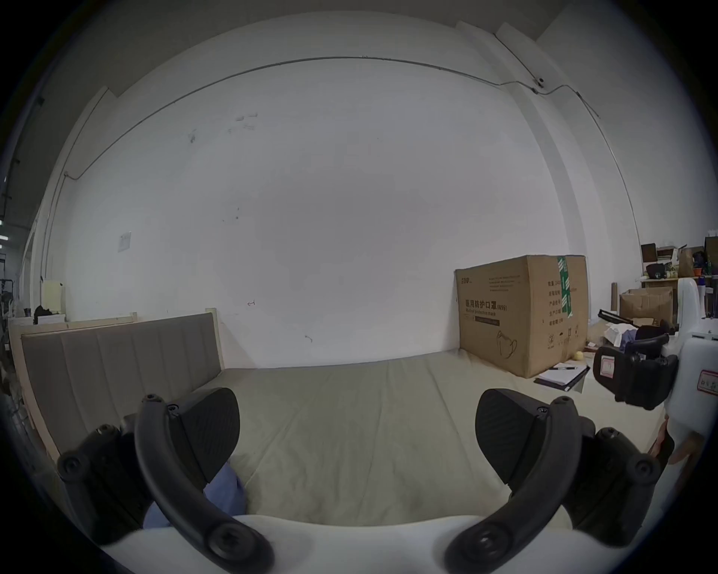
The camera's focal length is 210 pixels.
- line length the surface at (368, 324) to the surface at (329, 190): 83.6 cm.
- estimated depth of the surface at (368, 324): 119.6 cm.
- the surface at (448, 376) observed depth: 81.6 cm.
